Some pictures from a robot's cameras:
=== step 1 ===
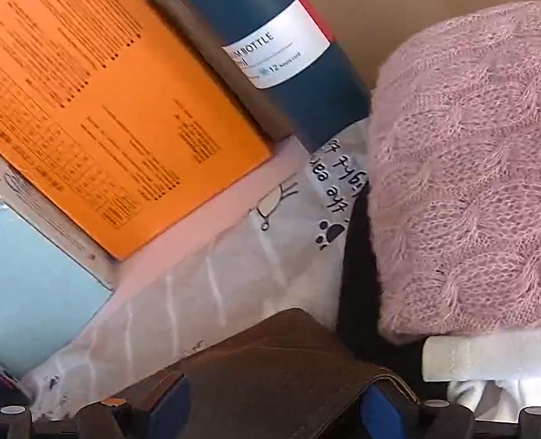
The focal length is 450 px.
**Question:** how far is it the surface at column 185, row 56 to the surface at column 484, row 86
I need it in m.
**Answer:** About 0.256m.

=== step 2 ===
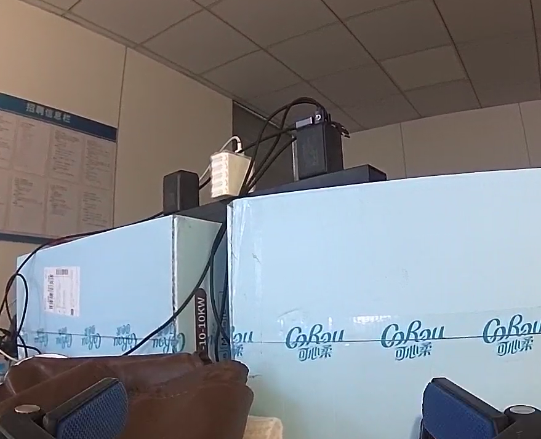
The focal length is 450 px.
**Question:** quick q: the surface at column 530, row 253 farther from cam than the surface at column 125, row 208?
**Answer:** No.

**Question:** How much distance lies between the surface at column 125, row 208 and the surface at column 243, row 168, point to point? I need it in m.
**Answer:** About 2.286m.

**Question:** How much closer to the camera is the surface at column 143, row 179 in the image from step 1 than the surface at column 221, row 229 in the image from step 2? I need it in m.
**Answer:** 0.125m.

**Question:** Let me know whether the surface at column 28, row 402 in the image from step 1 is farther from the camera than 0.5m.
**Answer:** No.

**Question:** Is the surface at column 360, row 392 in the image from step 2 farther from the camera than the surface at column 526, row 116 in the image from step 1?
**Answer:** Yes.

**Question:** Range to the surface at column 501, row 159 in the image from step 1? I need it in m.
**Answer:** About 0.139m.

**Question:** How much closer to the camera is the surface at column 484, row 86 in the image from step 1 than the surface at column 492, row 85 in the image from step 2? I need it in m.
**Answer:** 3.280m.

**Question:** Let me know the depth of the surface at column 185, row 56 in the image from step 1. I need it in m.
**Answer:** About 0.347m.

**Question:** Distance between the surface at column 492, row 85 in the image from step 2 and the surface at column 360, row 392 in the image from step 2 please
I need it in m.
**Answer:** About 3.768m.

